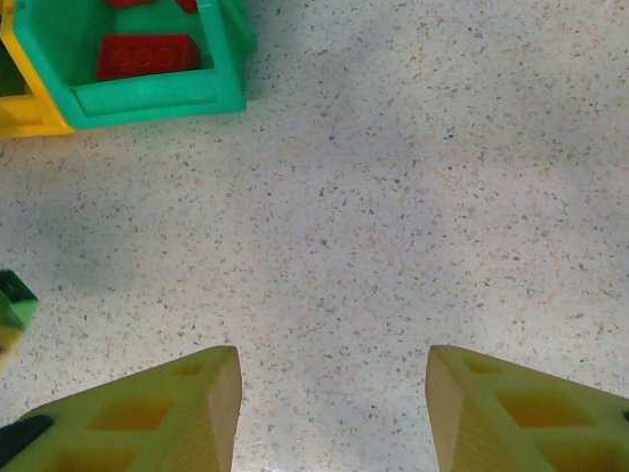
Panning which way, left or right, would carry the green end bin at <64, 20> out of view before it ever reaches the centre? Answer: Right
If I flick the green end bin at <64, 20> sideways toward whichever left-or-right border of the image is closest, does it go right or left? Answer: Left
